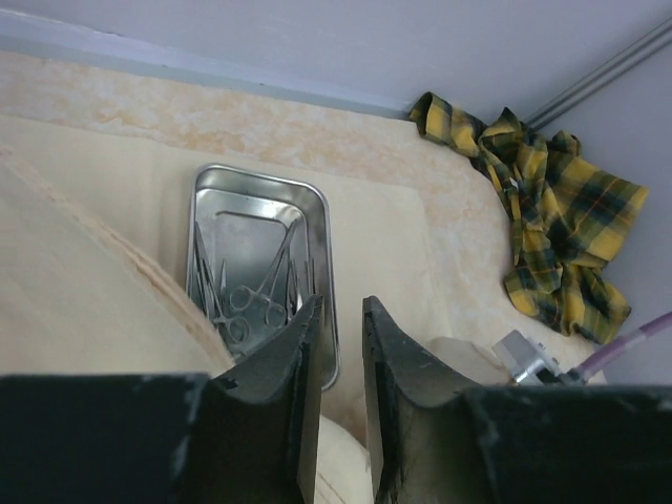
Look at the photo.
**How far is the spot at pixel (x=176, y=245) from me, looking through this camera? Reply in plain English.**
I'd say 431 millimetres.

**How far is the spot at pixel (x=213, y=165) from me, looking through this camera? Reply in plain English.**
I'd say 439 millimetres.

**How far is the spot at pixel (x=60, y=45) from me, looking through this camera? Reply in plain English.**
I'd say 439 millimetres.

**How far is the spot at pixel (x=264, y=76) from me, looking through this camera? Reply in plain English.**
I'd say 574 millimetres.

**How far is the spot at pixel (x=461, y=87) from me, looking through this camera? Reply in plain English.**
I'd say 736 millimetres.

